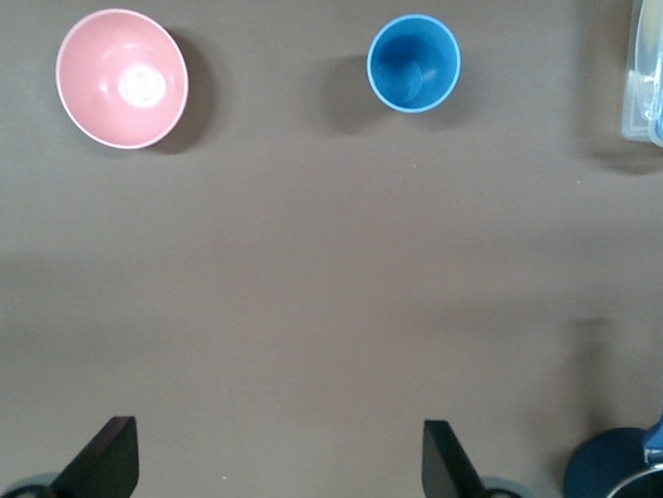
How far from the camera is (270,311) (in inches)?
23.38

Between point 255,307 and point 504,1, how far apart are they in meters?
0.440

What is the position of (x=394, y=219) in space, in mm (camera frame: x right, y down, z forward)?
(74, -34, 571)

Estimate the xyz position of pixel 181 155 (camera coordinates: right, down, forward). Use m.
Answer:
(-0.173, -0.108, 0.555)

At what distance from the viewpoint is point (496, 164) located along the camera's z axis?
55.8 cm

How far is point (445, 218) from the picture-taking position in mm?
571

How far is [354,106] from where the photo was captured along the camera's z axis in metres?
0.544

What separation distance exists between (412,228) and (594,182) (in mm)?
214

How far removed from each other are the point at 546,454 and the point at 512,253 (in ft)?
0.917

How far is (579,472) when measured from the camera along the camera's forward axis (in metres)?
0.616

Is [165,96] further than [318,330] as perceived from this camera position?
No

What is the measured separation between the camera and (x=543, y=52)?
21.00 inches

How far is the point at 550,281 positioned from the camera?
0.588 metres

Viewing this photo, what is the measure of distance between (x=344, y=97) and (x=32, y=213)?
0.395 meters

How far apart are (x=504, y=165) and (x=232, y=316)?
1.201 feet

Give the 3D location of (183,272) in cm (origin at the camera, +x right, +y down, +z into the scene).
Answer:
(-17.9, 2.8, 58.4)

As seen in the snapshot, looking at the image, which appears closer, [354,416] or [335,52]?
[335,52]

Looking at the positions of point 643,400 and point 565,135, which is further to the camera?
point 643,400

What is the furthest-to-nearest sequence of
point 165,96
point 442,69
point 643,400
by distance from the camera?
point 643,400 > point 165,96 > point 442,69

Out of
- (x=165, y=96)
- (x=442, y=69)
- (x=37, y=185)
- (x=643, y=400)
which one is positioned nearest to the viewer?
(x=442, y=69)

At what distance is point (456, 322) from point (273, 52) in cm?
38.1

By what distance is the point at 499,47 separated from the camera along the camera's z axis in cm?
53.2

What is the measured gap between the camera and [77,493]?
0.111 m
